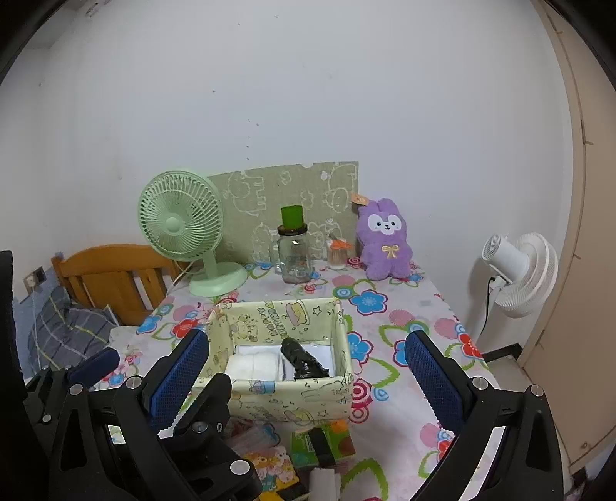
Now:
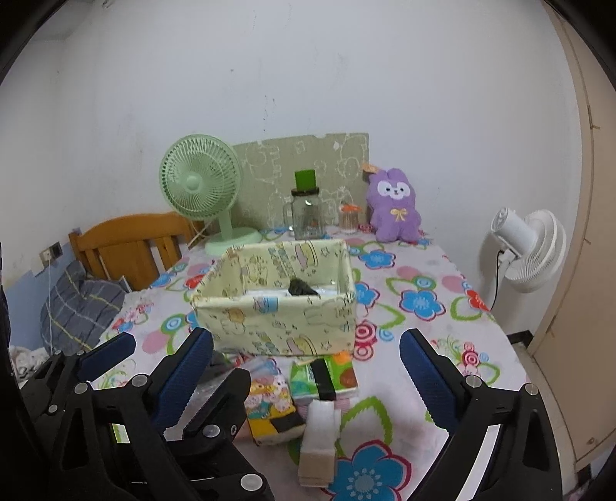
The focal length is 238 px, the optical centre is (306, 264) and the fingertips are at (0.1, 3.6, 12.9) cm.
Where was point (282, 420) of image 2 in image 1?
[287, 490]
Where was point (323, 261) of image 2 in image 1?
[316, 319]
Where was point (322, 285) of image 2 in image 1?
[314, 341]
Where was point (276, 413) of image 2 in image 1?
[282, 484]
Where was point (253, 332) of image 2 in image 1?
[250, 406]
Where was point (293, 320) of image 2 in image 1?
[290, 398]
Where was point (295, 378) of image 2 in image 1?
[296, 449]
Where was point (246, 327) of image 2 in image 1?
[243, 403]
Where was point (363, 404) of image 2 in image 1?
[361, 466]
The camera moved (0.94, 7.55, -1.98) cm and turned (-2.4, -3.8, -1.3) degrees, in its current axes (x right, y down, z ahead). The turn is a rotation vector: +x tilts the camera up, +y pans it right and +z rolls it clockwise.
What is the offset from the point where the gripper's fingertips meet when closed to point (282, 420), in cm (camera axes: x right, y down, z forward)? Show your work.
In image 1: (287, 490)
Lens distortion: too large to triangulate
Depth ~ 18.4 cm
Right of the camera ~ -2.2 cm
Down from the camera ~ 14.4 cm
Offset = (right, down, depth) - fingertips = (-2.2, 14.4, 18.4) - (0.1, 3.6, 12.9) = (-2.3, 10.8, 5.5) cm
Between the fingers? no
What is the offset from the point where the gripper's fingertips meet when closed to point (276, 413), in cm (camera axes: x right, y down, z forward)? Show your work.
In image 1: (282, 484)
Lens distortion: too large to triangulate
Depth ~ 19.2 cm
Right of the camera ~ -2.8 cm
Down from the camera ~ 14.1 cm
Offset = (right, down, depth) - fingertips = (-2.8, 14.1, 19.2) - (0.1, 3.6, 12.9) = (-2.9, 10.5, 6.3) cm
Between the fingers? no
